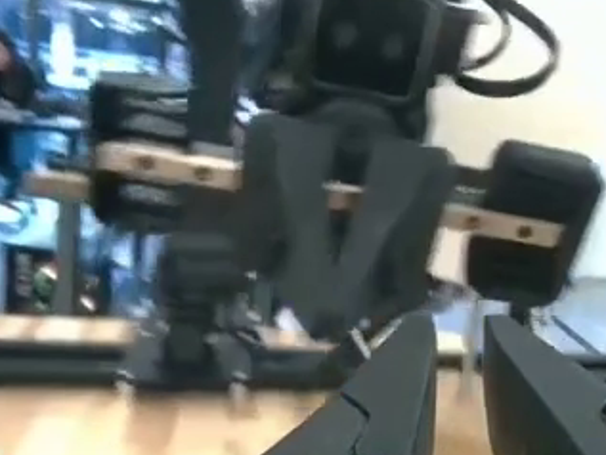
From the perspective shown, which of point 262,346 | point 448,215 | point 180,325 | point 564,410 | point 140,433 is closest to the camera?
point 564,410

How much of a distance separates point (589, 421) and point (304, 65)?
7.45 inches

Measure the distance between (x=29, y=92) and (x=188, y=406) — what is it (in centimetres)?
389.6

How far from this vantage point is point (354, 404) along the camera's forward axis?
71 millimetres

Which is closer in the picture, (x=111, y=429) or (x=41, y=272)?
(x=111, y=429)

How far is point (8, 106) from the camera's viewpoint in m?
3.978

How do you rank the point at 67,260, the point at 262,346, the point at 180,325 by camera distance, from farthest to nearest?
the point at 67,260
the point at 262,346
the point at 180,325

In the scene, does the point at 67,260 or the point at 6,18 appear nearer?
the point at 67,260

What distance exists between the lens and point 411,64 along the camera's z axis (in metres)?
0.230

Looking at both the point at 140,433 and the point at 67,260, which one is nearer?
the point at 140,433

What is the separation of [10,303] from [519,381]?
8.937ft

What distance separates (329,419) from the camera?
0.221ft

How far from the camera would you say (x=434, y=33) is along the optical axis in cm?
22.7

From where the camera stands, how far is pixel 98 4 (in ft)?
14.039

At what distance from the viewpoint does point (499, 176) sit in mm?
229

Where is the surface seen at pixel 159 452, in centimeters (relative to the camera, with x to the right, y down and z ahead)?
(-11.9, 19.2, 55.2)

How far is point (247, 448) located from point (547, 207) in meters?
0.417

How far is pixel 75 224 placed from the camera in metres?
2.074

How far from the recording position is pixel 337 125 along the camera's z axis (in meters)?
0.234

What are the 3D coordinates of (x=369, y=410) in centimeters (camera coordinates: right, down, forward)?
(0.8, 2.1, 6.9)

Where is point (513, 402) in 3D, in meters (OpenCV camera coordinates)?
(0.029, 0.024, 0.081)

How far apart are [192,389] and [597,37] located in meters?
3.786

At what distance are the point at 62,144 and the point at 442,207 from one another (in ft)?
13.709
